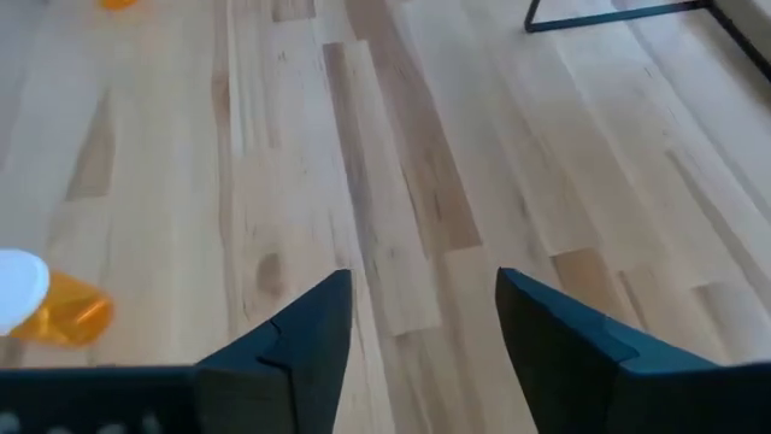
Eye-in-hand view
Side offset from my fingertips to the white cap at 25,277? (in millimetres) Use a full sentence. The side-to-side move that centers the gripper on the white cap at 25,277 is 201 mm left.
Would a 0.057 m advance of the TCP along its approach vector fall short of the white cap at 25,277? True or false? true
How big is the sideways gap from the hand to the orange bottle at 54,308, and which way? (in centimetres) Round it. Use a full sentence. The lateral shift required before the jaws line up with the orange bottle at 54,308 is 20 cm left.
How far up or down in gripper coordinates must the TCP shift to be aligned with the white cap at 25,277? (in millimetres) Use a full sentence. The up/down move of the end effector in its own frame that lines it up with the white cap at 25,277 is 44 mm down.
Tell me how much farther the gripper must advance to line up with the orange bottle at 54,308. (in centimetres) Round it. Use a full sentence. Looking down the gripper's axis, the fingertips are behind the orange bottle at 54,308 by 9 cm.
